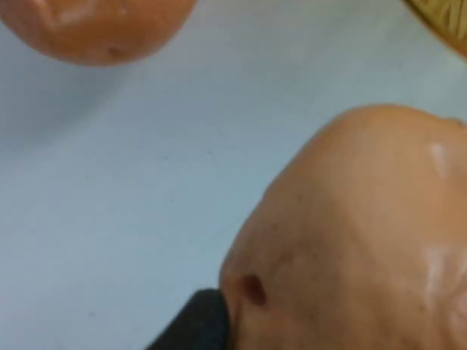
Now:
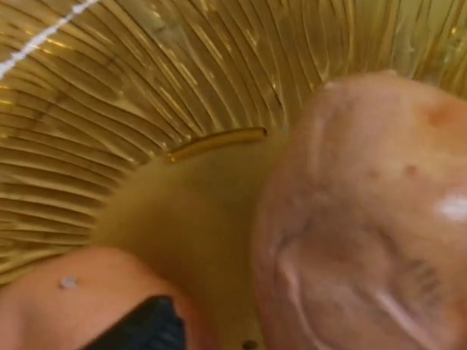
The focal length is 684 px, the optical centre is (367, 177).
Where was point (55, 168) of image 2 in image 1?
out of view
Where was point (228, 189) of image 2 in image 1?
out of view
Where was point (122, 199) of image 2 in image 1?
out of view
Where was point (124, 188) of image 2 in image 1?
out of view
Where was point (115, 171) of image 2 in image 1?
out of view
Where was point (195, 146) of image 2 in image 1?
out of view
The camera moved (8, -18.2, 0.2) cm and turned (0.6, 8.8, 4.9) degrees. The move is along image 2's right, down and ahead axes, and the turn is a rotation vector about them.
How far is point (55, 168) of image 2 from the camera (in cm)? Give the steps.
In image 1: out of view, so can't triangulate
Depth by eye ≈ 17.4 cm
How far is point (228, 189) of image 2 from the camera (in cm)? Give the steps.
In image 1: out of view, so can't triangulate
Depth by eye ≈ 18.5 cm
